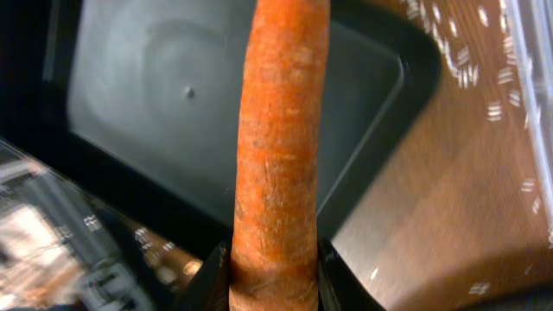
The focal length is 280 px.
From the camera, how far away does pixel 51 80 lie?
226mm

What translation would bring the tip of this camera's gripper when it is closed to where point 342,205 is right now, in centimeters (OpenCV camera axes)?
(4.8, 0.1, 10.6)

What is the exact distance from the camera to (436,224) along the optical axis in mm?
195

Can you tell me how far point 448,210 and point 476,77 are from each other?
0.09m

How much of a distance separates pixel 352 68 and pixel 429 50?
4.3cm

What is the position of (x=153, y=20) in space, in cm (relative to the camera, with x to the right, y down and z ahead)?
(-8.5, -9.3, 19.0)

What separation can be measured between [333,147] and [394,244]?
0.09 m

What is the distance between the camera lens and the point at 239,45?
183 millimetres

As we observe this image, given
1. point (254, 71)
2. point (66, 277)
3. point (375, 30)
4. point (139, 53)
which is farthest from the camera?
point (66, 277)

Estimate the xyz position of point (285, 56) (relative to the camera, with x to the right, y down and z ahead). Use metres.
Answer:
(0.002, -0.028, 0.077)

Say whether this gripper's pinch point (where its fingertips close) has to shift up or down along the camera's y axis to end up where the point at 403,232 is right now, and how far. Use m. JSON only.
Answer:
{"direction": "down", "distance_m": 0.022}

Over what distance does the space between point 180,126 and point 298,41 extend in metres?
0.15

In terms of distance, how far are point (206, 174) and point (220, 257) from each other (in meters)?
0.15

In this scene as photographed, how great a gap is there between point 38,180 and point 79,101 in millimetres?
90

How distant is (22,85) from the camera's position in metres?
0.22

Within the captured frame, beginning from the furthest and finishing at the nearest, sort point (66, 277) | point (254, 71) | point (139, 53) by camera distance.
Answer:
point (66, 277) > point (139, 53) > point (254, 71)

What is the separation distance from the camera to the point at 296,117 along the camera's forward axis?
78mm

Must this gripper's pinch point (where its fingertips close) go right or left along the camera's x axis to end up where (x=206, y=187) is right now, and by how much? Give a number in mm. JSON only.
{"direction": "left", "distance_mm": 56}

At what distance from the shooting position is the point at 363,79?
0.564ft

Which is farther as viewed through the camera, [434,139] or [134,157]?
[134,157]

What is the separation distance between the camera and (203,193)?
0.737ft

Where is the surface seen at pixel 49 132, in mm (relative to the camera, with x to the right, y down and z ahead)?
(-194, -20, 236)

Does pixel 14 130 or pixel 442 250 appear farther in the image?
pixel 14 130

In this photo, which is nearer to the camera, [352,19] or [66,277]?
[352,19]

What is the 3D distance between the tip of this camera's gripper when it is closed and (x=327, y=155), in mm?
109

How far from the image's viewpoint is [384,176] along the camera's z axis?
0.634ft

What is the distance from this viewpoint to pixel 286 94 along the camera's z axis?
77 millimetres
